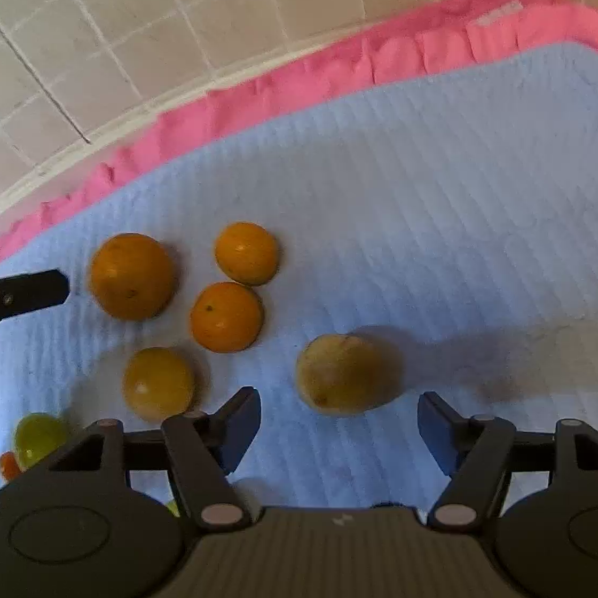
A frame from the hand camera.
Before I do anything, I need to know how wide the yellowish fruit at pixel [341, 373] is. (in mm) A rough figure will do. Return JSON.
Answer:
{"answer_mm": 41}
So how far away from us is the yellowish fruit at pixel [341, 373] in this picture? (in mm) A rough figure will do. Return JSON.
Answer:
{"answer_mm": 189}
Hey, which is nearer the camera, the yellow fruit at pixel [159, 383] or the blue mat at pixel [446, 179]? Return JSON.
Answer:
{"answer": "yellow fruit"}
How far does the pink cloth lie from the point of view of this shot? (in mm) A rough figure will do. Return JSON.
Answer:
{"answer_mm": 320}
